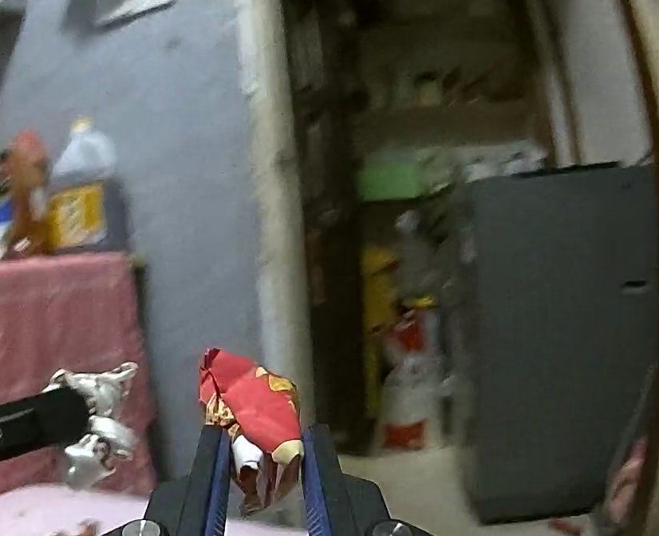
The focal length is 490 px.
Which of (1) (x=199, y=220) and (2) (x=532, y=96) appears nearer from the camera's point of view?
(1) (x=199, y=220)

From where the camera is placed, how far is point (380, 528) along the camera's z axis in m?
0.075

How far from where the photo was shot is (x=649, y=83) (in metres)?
0.705

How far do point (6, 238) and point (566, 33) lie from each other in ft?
6.023

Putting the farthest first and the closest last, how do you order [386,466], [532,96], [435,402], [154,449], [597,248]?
1. [532,96]
2. [435,402]
3. [386,466]
4. [597,248]
5. [154,449]

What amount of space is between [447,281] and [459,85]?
889 millimetres

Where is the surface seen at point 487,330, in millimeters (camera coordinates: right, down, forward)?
(358, 133, 1058)

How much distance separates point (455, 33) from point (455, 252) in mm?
1110

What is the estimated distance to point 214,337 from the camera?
0.790m

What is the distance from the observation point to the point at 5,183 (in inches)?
31.13

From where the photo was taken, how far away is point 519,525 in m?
1.070

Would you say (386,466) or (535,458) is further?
(386,466)

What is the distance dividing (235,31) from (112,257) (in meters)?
0.430

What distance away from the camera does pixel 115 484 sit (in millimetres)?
627

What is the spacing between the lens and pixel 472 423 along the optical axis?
115.2 cm

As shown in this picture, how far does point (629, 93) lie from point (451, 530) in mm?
1252

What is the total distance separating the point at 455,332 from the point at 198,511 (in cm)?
143.8

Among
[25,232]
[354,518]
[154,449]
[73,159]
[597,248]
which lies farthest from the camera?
[597,248]

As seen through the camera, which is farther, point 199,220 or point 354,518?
point 199,220

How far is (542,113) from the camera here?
5.872 feet

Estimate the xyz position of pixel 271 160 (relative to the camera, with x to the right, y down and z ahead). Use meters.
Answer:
(-0.089, -0.173, 0.768)

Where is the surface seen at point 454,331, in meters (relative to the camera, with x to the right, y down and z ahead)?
(0.392, 0.189, 1.488)

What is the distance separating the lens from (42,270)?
0.540 m
